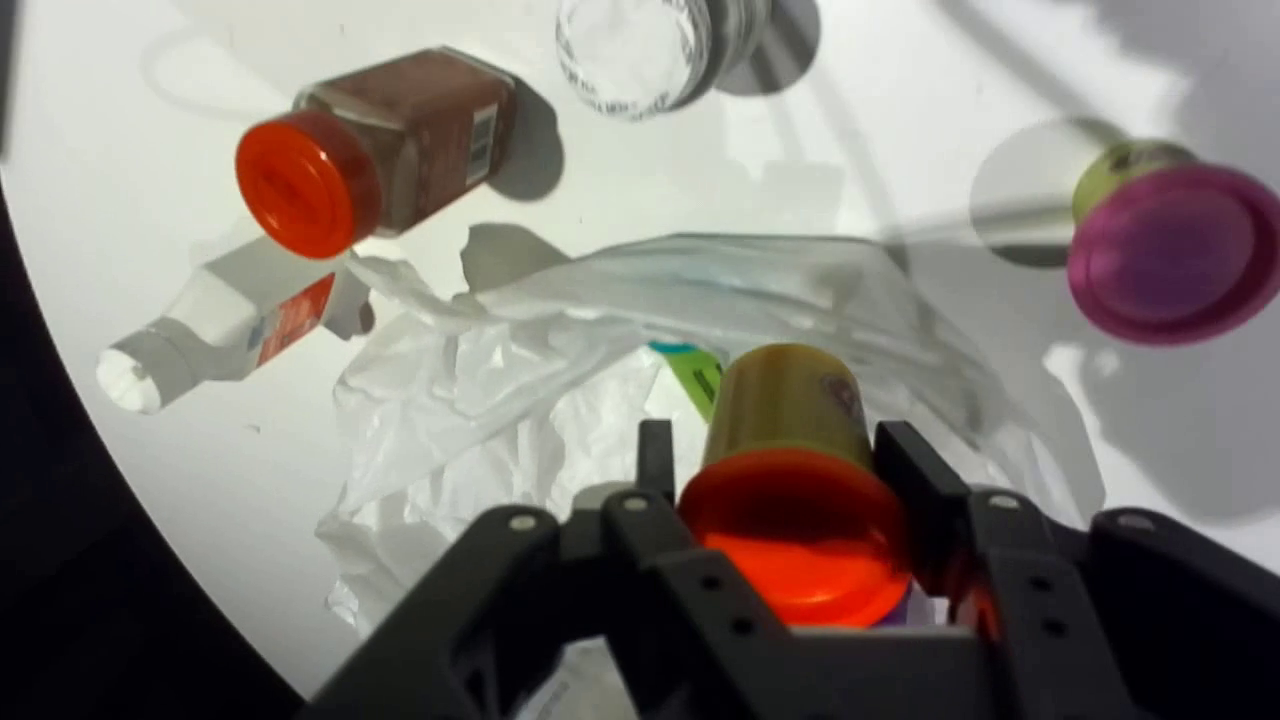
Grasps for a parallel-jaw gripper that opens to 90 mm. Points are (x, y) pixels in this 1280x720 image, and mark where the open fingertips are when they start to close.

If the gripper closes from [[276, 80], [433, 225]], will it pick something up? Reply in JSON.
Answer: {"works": true}

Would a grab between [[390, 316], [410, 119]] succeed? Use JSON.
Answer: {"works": false, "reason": "slips"}

